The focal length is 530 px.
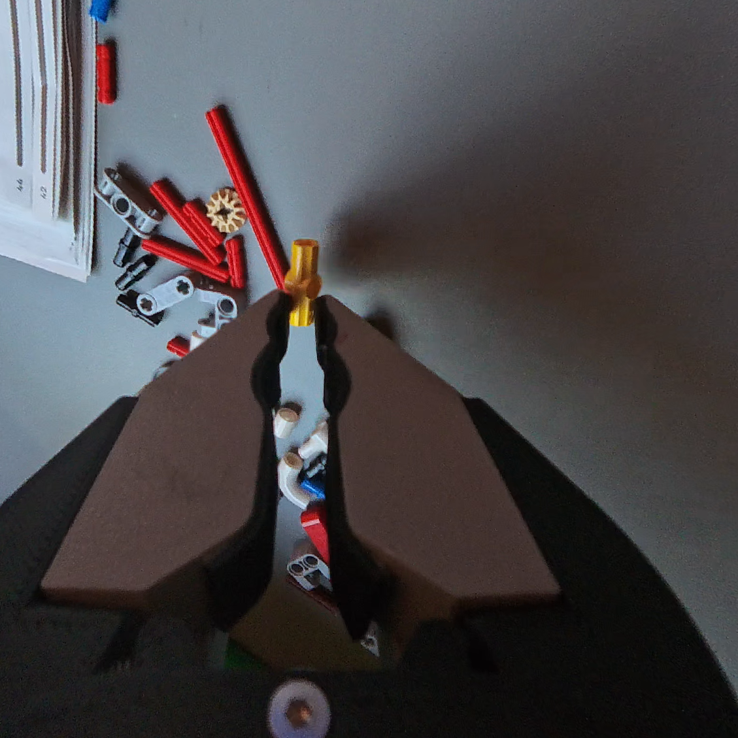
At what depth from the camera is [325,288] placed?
16.2 cm

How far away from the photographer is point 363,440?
0.287ft

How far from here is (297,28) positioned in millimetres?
132

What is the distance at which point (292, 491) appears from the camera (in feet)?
0.618

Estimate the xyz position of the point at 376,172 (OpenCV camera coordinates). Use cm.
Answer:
(0.1, -5.4, 14.4)

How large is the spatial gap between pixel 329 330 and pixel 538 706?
0.264ft

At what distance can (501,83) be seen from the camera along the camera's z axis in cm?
13.1

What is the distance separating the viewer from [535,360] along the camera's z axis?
0.523 ft

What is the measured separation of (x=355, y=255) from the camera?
0.155 m

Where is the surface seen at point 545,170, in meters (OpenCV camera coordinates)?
(0.043, -0.050, 0.138)

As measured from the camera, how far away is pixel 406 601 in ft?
0.227

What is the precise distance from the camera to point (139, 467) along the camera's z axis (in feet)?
0.256

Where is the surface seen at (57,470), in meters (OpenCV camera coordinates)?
(-0.048, 0.016, 0.076)
